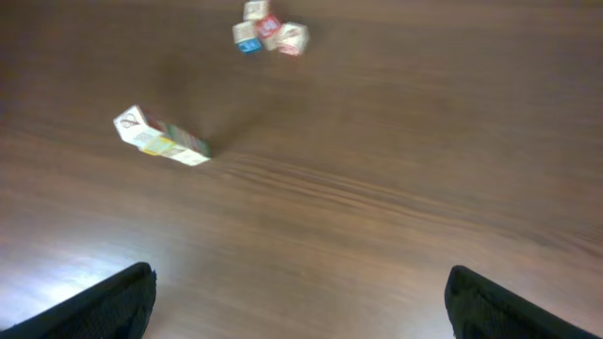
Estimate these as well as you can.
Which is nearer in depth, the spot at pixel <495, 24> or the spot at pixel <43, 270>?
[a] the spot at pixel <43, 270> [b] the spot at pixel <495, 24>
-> [b] the spot at pixel <495, 24>
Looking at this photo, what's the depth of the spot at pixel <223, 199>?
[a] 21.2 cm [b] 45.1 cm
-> [b] 45.1 cm
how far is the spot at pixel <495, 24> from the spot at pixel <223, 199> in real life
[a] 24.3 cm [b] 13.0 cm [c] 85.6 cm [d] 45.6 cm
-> [d] 45.6 cm
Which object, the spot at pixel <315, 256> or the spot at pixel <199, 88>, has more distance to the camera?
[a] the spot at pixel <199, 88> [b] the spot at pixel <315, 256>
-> [a] the spot at pixel <199, 88>
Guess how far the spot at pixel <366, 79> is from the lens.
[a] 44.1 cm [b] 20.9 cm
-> [a] 44.1 cm
